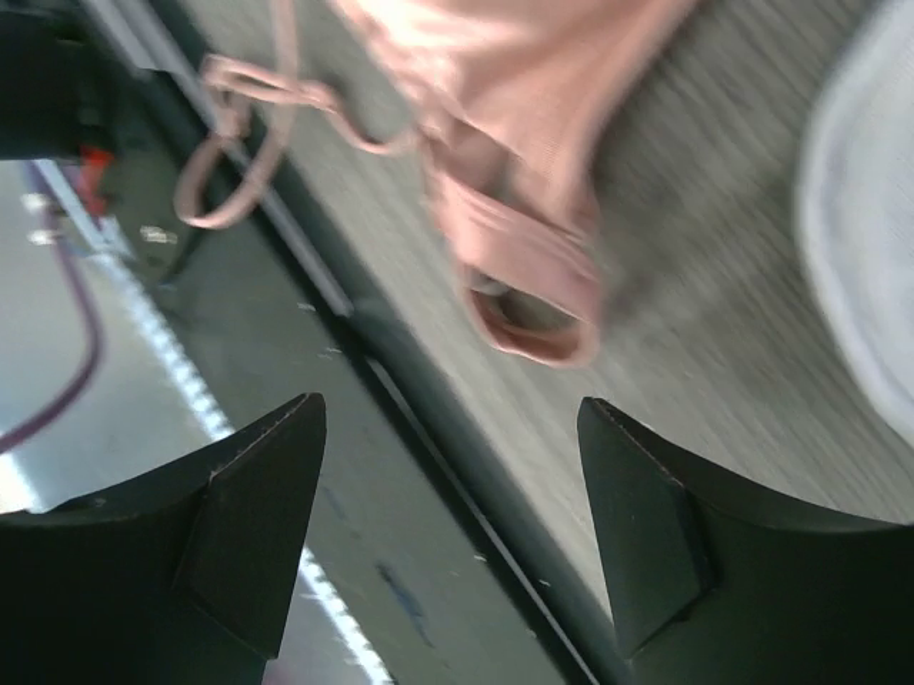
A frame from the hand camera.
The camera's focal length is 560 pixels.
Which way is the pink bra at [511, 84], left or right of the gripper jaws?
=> right
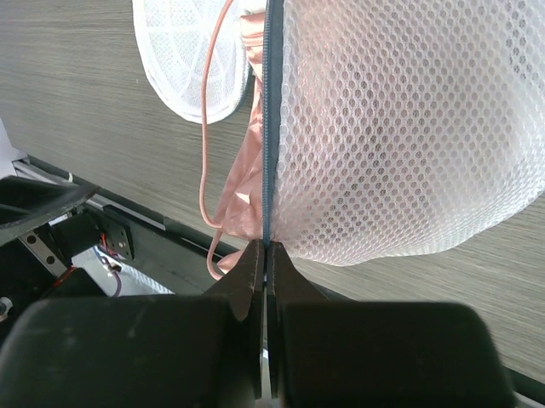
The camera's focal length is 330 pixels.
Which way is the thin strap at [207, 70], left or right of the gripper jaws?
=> left
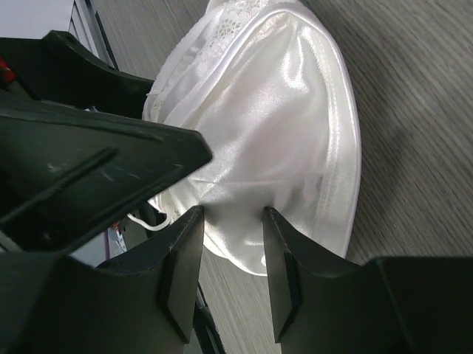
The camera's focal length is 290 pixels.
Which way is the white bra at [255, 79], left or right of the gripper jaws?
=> right
